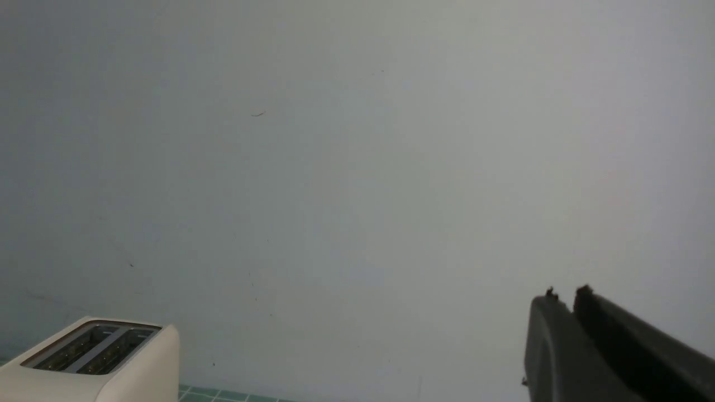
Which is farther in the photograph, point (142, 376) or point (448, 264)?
point (448, 264)

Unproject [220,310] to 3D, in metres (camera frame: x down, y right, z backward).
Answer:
(0.151, -0.221, -0.760)

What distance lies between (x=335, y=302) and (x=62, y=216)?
0.43 m

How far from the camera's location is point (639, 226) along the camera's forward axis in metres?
0.65

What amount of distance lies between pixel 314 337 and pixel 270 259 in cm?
13.4

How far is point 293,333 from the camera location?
0.75m

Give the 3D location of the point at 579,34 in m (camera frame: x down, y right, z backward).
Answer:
(-0.207, 0.250, -0.602)

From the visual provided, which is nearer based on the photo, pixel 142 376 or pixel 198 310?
pixel 142 376

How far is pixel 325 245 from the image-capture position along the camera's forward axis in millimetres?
712

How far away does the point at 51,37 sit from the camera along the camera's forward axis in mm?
699

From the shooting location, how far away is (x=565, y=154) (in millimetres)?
636

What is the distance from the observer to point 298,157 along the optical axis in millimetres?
687

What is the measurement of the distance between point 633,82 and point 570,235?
201 mm

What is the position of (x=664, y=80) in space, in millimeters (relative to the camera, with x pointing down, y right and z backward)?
(-154, 351, -603)

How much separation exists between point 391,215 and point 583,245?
0.828 ft

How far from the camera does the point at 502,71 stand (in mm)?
622

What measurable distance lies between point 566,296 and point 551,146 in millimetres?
204

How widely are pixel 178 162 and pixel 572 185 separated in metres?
0.53

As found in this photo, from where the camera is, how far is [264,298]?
74.6 cm

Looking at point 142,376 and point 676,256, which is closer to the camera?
point 142,376

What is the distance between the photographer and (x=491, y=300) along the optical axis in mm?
699
